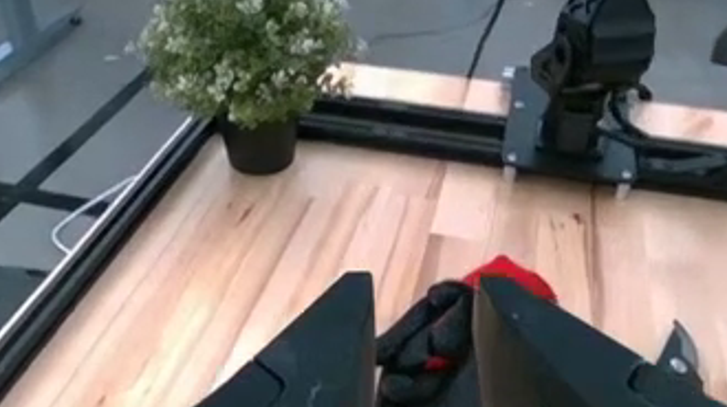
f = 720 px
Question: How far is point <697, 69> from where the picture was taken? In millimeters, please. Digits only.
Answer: 2790

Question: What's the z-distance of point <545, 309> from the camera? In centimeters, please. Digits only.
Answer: 9

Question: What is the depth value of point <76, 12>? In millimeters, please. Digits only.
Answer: 3049

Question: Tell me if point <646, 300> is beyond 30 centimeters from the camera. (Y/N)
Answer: Y

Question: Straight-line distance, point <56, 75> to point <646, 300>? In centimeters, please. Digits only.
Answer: 258

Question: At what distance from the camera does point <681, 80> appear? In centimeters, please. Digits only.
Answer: 270

